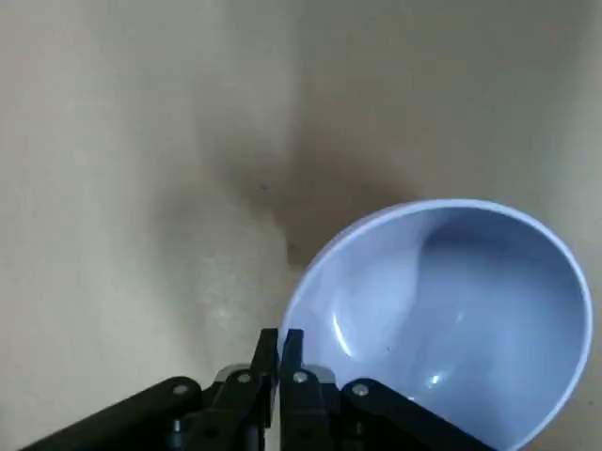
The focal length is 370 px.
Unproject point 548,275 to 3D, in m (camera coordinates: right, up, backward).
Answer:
(0.100, -0.018, -0.147)

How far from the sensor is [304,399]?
96mm

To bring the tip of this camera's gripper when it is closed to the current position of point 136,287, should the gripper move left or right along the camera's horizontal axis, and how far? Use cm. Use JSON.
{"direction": "left", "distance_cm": 8.5}

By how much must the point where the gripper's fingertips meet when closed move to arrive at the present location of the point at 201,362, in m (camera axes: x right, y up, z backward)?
(-0.053, -0.029, -0.064)

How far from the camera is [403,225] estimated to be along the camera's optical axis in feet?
0.52

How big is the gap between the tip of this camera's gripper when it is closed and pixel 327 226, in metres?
0.07

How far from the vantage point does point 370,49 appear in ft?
0.56

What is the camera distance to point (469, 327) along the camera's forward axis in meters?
0.18

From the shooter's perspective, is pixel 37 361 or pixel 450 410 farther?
pixel 37 361

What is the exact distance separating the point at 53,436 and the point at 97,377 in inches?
6.29

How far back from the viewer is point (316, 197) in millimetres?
190

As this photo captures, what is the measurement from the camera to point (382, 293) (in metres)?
0.18

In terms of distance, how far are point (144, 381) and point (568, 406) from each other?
269mm

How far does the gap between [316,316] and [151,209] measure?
0.10 m

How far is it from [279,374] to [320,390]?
0.064 ft

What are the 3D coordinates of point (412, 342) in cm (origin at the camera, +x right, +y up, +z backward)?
(5.6, -5.7, -18.5)

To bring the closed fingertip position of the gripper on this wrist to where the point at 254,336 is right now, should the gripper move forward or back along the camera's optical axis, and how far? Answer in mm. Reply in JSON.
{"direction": "forward", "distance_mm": 59}

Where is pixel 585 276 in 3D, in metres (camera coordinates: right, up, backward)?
(0.162, -0.026, -0.207)

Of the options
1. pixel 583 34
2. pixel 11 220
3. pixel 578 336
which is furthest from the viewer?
pixel 11 220

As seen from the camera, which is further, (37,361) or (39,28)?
(37,361)

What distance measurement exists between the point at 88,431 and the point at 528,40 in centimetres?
22.3

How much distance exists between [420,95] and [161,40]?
0.12m

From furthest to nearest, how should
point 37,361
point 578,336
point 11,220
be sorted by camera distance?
point 37,361, point 11,220, point 578,336

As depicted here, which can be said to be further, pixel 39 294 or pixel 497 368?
pixel 39 294

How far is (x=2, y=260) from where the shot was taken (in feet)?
0.65

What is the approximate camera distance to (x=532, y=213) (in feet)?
0.64

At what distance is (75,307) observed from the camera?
208 mm
